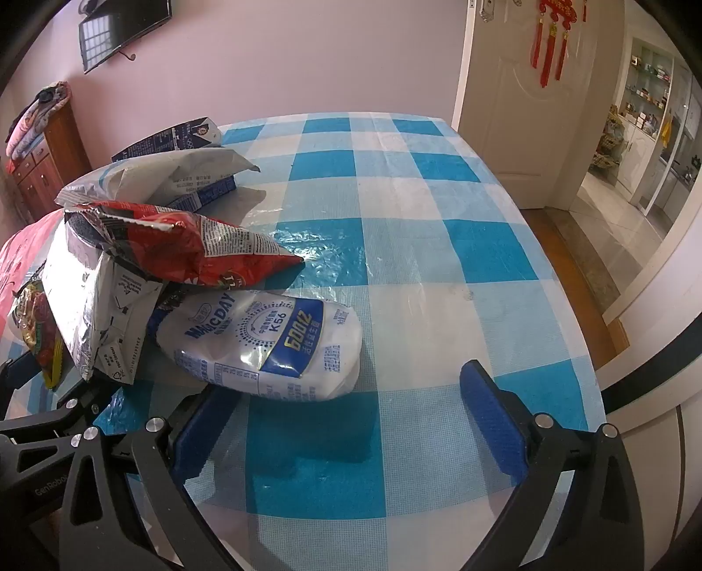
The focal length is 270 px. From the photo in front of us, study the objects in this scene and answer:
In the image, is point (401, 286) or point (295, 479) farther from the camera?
point (401, 286)

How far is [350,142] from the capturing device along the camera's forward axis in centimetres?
25.1

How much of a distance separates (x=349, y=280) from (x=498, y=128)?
106.8cm

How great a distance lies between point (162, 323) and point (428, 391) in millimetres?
119

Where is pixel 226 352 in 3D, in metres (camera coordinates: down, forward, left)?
(0.022, 0.088, 0.046)

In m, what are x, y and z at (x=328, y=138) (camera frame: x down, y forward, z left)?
(-0.166, 0.260, 0.027)

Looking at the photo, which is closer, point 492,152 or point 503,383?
point 503,383

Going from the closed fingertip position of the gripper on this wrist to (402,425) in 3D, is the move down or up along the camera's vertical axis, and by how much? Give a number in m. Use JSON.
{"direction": "down", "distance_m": 0.019}

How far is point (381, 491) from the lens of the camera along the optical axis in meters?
0.084

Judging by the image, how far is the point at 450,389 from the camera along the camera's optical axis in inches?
4.31

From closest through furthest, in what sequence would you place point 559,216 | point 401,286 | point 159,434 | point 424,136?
point 159,434
point 401,286
point 424,136
point 559,216

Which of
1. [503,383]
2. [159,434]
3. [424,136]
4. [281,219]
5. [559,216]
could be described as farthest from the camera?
[559,216]

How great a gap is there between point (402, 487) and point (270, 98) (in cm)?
144.4

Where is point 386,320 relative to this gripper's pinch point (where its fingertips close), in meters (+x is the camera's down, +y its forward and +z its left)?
(-0.022, 0.001, -0.015)

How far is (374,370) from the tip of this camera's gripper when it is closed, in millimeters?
16

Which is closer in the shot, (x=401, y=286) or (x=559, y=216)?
(x=401, y=286)

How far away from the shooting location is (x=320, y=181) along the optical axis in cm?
20.4

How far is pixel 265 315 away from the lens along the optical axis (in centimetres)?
10.3

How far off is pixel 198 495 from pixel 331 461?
0.063 m

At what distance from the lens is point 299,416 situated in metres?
0.103

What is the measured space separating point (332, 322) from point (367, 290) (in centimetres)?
4.1

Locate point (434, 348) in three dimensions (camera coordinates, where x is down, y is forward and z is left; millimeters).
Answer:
(27, 121, -38)

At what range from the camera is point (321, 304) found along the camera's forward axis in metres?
0.112

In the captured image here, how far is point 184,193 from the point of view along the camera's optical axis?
0.441ft

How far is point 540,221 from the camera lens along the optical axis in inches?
47.87

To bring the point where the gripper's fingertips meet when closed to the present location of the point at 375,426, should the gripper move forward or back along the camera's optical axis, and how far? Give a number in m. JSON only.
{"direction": "back", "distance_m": 0.029}

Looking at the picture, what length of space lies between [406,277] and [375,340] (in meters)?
0.041
